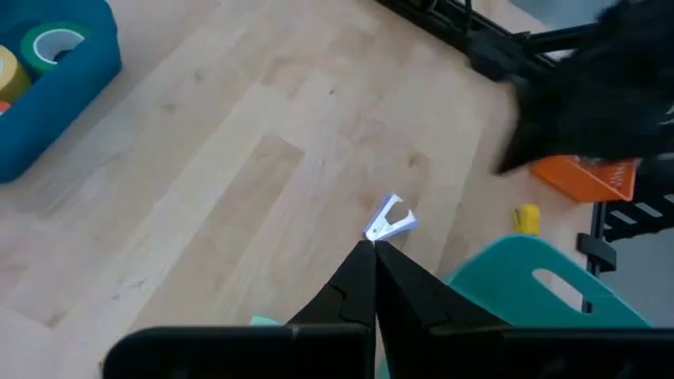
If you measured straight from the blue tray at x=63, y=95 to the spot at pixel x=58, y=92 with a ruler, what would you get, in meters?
Approximately 0.008 meters
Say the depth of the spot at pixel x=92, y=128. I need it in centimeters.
Approximately 33.0 centimeters
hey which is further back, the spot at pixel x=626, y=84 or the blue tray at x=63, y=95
The blue tray at x=63, y=95
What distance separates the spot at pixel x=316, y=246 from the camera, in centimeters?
Approximately 34.5 centimeters
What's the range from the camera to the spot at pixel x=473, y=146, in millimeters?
Approximately 448 millimeters
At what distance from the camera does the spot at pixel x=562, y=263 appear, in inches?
Approximately 10.9 inches
